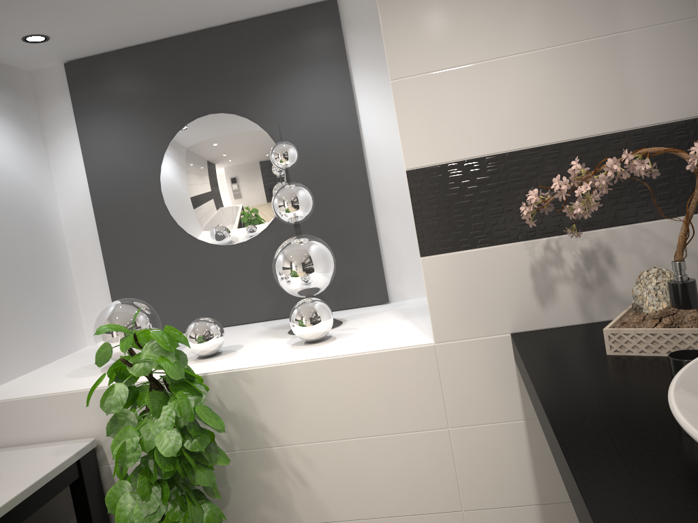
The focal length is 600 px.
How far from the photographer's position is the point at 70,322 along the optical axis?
2965 millimetres

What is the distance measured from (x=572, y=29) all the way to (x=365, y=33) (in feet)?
3.73

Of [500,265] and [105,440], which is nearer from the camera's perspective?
[500,265]

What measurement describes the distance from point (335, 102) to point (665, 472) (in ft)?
6.99

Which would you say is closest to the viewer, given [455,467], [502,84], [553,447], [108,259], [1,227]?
[553,447]

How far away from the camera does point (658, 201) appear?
178cm

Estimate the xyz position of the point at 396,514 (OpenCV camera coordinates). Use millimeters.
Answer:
(157, 903, 1999)

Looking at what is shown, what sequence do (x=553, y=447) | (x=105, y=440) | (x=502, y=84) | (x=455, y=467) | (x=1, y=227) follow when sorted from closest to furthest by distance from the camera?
(x=553, y=447) < (x=502, y=84) < (x=455, y=467) < (x=105, y=440) < (x=1, y=227)

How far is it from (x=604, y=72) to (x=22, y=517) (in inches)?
84.5

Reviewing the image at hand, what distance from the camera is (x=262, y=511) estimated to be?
2074 mm

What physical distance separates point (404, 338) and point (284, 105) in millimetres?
1287

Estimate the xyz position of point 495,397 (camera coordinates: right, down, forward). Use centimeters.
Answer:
(46, 49, 191)

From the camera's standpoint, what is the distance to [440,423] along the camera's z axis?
6.39ft

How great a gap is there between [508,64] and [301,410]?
1.29 metres

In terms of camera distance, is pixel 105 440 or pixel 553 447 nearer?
pixel 553 447

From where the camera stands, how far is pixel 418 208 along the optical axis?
74.7 inches

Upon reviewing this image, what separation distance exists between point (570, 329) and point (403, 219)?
3.58 ft

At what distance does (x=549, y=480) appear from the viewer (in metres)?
1.91

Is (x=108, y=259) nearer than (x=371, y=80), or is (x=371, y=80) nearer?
(x=371, y=80)

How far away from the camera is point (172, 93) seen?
285 cm

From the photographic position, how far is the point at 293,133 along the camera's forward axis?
277 centimetres

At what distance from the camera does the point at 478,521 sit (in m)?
1.96

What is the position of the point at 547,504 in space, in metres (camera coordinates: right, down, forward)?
(0.63, 0.84, 1.92)
